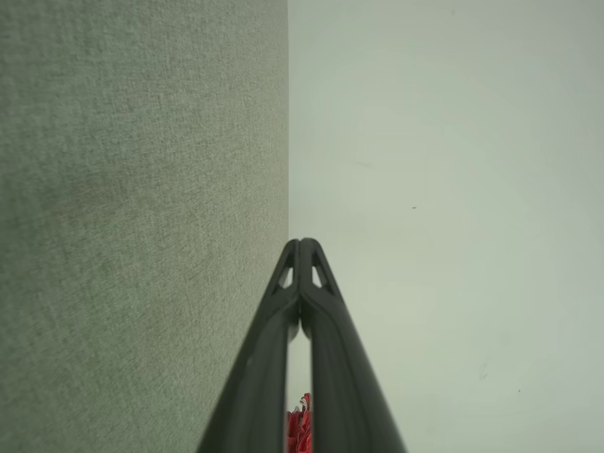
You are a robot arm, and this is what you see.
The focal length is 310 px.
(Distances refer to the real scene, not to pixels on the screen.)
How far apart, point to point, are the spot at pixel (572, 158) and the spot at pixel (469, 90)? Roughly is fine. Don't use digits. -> six inches
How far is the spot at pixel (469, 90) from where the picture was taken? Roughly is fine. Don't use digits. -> fourteen inches
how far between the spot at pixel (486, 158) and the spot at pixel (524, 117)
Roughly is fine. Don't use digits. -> two inches
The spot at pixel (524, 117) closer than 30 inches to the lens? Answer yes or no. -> yes
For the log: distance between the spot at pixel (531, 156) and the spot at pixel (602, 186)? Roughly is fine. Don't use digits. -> four inches
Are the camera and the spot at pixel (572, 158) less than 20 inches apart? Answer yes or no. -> yes
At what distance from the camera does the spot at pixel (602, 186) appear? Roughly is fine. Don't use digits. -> fourteen inches
